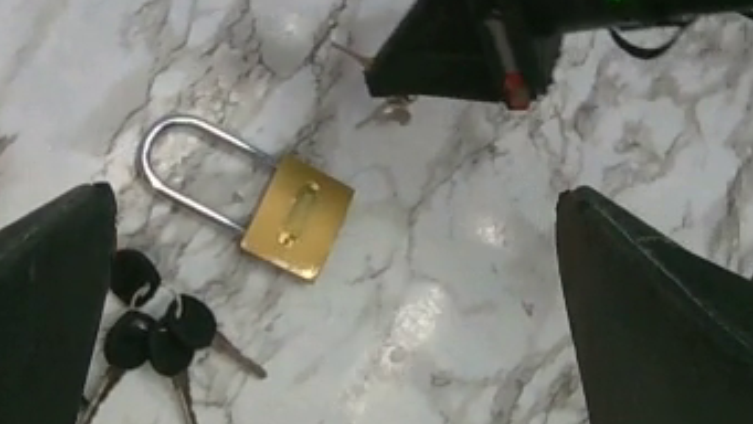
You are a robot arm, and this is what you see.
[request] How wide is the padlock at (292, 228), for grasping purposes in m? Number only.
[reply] 0.046
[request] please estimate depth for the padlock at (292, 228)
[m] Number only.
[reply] 0.458
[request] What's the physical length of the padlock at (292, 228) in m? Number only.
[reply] 0.115
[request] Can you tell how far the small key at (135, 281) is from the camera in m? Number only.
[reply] 0.427
